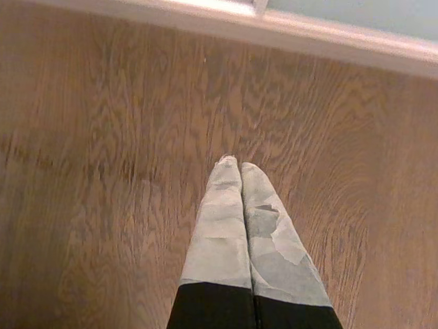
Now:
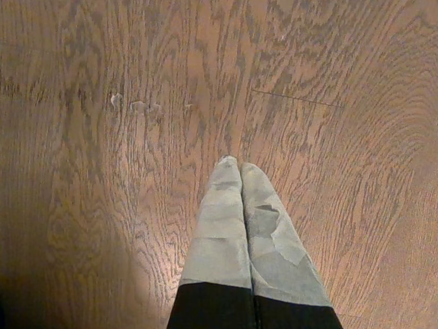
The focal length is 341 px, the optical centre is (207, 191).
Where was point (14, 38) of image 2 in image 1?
[54, 128]
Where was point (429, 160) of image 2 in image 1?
[379, 217]
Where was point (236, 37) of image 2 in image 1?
[220, 127]
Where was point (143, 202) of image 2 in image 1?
[145, 257]
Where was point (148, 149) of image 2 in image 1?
[151, 211]
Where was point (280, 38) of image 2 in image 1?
[253, 127]
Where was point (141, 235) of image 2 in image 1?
[142, 288]
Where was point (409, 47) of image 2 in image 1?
[347, 133]
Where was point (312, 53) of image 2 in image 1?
[277, 138]
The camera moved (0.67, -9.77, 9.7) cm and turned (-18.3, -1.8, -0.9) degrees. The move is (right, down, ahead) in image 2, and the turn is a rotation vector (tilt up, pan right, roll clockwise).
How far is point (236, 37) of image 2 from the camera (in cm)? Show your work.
Match in image 1: (220, 127)
Lens distortion: small
Without the rotation = (220, 127) rotated by (18.3, 1.8, 0.9) degrees = (235, 3)
Parallax in y = 3 - 37 = -34 px
Pixels from centre = 3 - 191 = -188 px
Depth = (focal length · move down - pixels from centre · move ahead) / parallax = (341 · (-9.77) - (-188) · 9.7) / (-34) = (-3331.57 - (-1823.6)) / (-34) = -1507.97 / (-34) = 44.4 cm
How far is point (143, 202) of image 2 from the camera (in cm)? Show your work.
Match in image 1: (145, 257)
Lens distortion: small
Without the rotation = (145, 257) rotated by (18.3, 1.8, 0.9) degrees = (156, 146)
Parallax in y = 146 - 202 = -56 px
Pixels from centre = 146 - 191 = -45 px
Depth = (focal length · move down - pixels from centre · move ahead) / parallax = (341 · (-9.77) - (-45) · 9.7) / (-56) = (-3331.57 - (-436.5)) / (-56) = -2895.07 / (-56) = 51.7 cm
